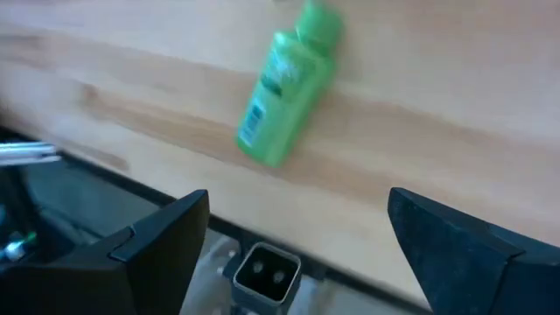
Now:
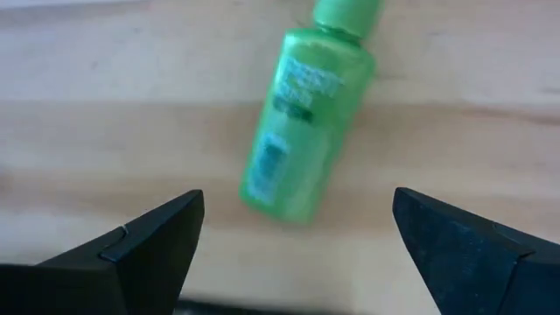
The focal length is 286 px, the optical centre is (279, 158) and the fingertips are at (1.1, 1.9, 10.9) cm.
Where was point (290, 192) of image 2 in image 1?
[264, 142]
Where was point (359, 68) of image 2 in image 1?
[322, 67]
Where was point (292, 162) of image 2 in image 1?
[267, 122]
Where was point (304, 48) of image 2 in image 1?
[283, 46]
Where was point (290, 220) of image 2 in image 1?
[267, 164]
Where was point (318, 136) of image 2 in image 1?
[287, 107]
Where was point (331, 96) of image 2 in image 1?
[297, 82]
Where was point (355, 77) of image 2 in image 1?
[318, 72]
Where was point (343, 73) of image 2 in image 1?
[308, 67]
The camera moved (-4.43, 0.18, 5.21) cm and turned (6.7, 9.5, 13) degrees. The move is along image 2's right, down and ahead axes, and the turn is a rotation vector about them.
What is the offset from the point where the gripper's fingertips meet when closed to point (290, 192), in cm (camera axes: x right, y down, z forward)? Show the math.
Same point in image 1: (264, 142)
Lens distortion: small
Without the rotation = (264, 142) rotated by (-6.7, -9.5, -13) degrees = (216, 185)
Shift in x = 216 - 290 = -74 px
Pixels from centre = 216 - 279 = -63 px
Depth = (focal length * move right - pixels from centre * move ahead) / shift = (286 * (-4.43) - (-63) * 5.21) / (-74) = (-1266.98 - (-328.23)) / (-74) = -938.75 / (-74) = 12.7 cm
Right of the camera = (x - centre x) * depth / focal length = (290 - 279) * 12.7 / 286 = 0.5 cm
Down from the camera = (y - centre y) * depth / focal length = (192 - 158) * 12.7 / 286 = 1.5 cm
Offset = (right, down, depth) - fingertips = (0.5, 1.5, 12.7) - (1.1, 1.9, 10.9) = (-0.6, -0.4, 1.8) cm
Would the fingertips close on that exact spot? no
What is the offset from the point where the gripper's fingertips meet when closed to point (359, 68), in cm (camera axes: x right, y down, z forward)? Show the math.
Same point in image 1: (322, 67)
Lens distortion: small
Without the rotation = (322, 67) rotated by (-6.7, -9.5, -13) degrees = (257, 101)
Shift in x = 257 - 359 = -102 px
Pixels from centre = 257 - 279 = -22 px
Depth = (focal length * move right - pixels from centre * move ahead) / shift = (286 * (-4.43) - (-22) * 5.21) / (-102) = (-1266.98 - (-114.62)) / (-102) = -1152.36 / (-102) = 11.3 cm
Right of the camera = (x - centre x) * depth / focal length = (359 - 279) * 11.3 / 286 = 3.2 cm
Down from the camera = (y - centre y) * depth / focal length = (68 - 158) * 11.3 / 286 = -3.6 cm
Offset = (right, down, depth) - fingertips = (3.2, -3.6, 11.3) - (1.1, 1.9, 10.9) = (2.1, -5.5, 0.4) cm
Would the fingertips close on that exact spot? no
